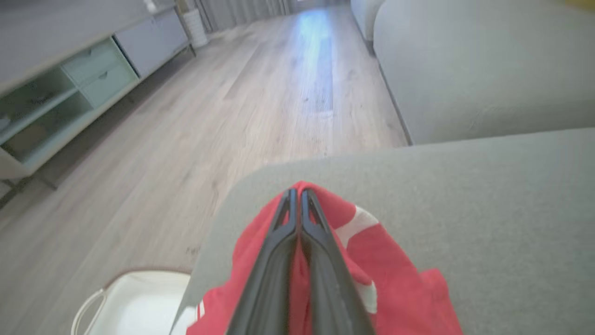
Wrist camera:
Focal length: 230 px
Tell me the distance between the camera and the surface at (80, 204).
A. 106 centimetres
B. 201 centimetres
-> A
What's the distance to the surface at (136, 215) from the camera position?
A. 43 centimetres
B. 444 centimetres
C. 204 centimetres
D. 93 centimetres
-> D
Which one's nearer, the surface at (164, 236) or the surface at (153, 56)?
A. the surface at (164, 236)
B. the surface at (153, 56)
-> A
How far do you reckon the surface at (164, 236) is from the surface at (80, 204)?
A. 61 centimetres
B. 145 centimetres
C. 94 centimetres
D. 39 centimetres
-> A
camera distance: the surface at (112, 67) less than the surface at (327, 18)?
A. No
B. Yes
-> B
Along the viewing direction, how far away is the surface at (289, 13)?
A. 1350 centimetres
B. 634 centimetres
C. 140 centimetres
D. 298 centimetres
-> D
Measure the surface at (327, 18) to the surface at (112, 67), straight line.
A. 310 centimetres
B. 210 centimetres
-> B
